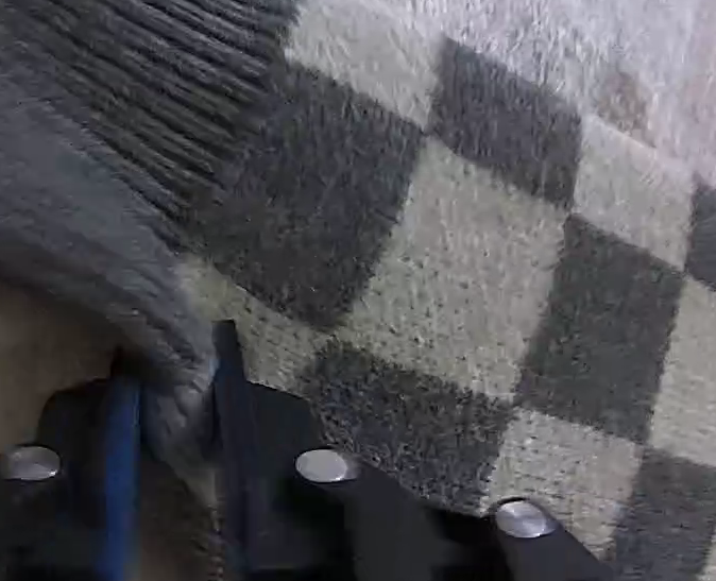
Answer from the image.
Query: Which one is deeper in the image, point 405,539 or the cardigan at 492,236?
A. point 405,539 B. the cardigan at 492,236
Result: B
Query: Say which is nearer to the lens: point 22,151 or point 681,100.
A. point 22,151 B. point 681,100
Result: A
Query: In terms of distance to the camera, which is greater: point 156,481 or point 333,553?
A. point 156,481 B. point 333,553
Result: A
